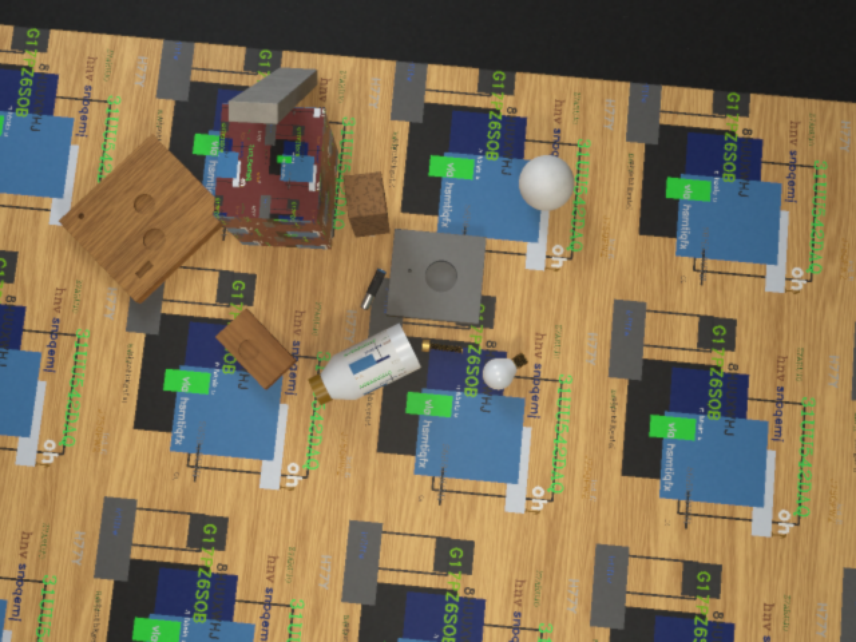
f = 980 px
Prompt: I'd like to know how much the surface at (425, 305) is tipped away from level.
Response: ~0 deg.

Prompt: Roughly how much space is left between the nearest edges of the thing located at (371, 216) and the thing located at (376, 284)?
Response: ~0.04 m.

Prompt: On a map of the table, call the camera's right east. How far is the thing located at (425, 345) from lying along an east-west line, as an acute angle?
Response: ~7 deg.

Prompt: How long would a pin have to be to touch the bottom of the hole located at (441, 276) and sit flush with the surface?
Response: ~0.01 m.

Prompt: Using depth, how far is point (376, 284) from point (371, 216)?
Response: ~0.10 m.

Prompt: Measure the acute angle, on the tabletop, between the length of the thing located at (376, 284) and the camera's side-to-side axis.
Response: ~65 deg.

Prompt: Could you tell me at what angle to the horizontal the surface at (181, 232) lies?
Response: ~0 deg.

